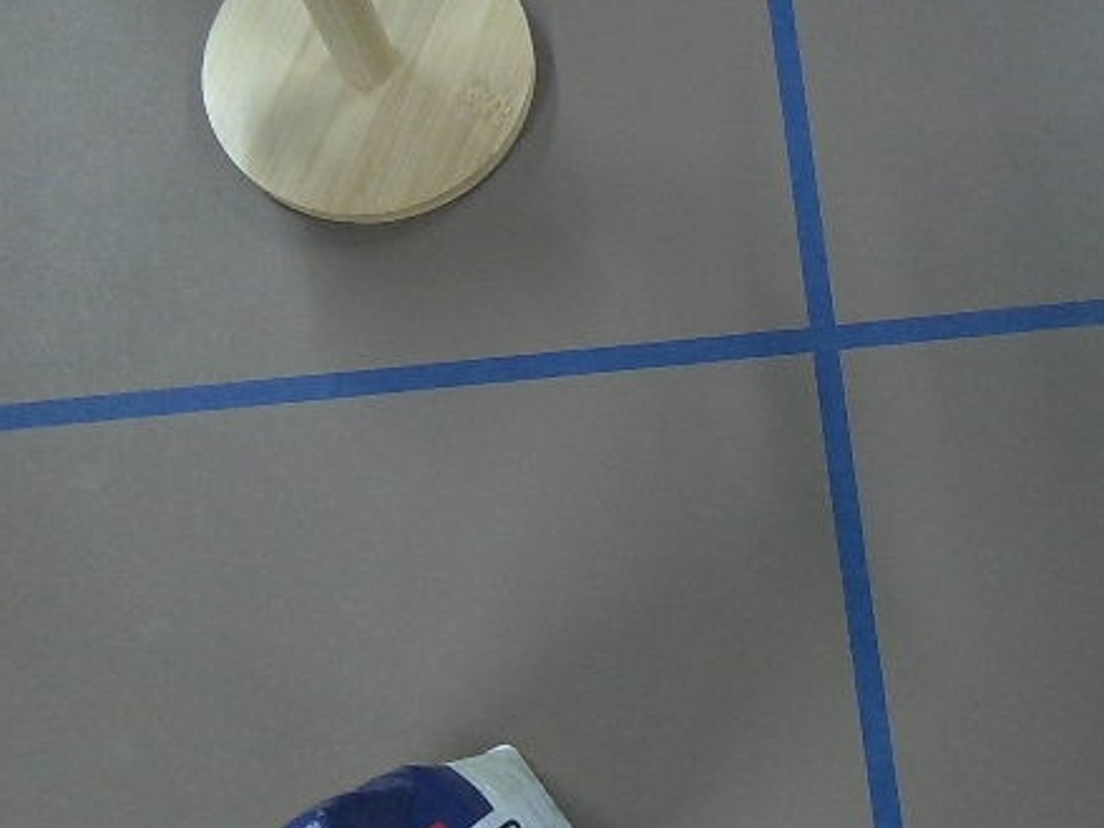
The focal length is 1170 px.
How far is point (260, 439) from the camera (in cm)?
43.3
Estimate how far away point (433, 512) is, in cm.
42.8
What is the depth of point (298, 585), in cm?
42.2
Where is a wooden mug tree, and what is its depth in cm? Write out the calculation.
Position in the image: (368, 59)
Endpoints: (215, 24), (534, 85)
Apparent size = sqrt((534 - 215)**2 + (85 - 24)**2) = 325 px
Physical size ~ 12.7 cm
Depth = focal length * physical size / apparent size = 1170 * 12.7 / 325 = 45.7 cm
